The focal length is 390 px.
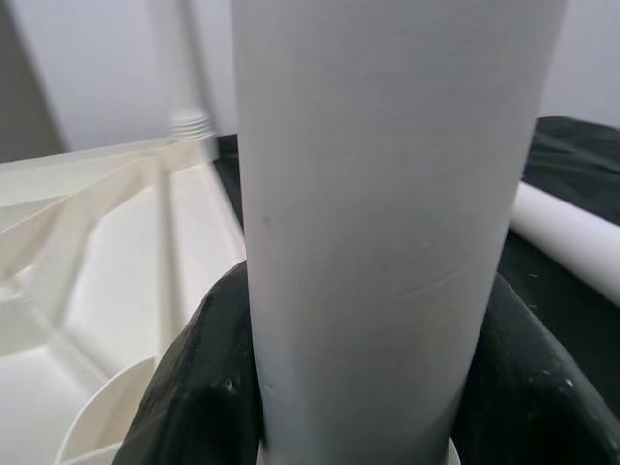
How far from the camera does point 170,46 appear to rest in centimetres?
48.2

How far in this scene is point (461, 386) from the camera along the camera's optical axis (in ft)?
0.199

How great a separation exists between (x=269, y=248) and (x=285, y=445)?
35mm

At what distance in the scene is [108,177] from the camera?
40.1cm

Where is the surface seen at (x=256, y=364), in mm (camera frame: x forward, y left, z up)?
(63, 9, -22)

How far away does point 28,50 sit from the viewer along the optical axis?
1.629 feet

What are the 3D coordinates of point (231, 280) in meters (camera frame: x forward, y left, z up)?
(0.070, 0.014, -0.010)

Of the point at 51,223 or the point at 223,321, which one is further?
the point at 51,223

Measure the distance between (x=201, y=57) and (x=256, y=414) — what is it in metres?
0.507

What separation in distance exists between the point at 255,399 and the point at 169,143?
0.492 meters

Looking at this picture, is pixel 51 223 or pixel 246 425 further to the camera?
pixel 51 223

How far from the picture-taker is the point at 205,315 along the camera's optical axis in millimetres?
64

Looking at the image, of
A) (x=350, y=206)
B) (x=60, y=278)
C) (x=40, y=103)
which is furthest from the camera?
(x=40, y=103)

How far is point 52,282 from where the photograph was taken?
24.8 cm

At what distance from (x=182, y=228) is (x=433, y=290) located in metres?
0.271

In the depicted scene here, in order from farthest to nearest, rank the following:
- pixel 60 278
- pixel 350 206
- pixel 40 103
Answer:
1. pixel 40 103
2. pixel 60 278
3. pixel 350 206

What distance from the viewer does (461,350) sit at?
2.23 inches

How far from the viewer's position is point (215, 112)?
518 millimetres

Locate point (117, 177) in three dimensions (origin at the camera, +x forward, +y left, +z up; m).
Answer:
(0.399, 0.196, 0.049)

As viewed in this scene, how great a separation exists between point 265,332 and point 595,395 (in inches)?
1.88

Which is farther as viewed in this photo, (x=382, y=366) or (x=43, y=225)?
(x=43, y=225)

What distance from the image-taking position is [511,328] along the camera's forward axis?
0.059 meters
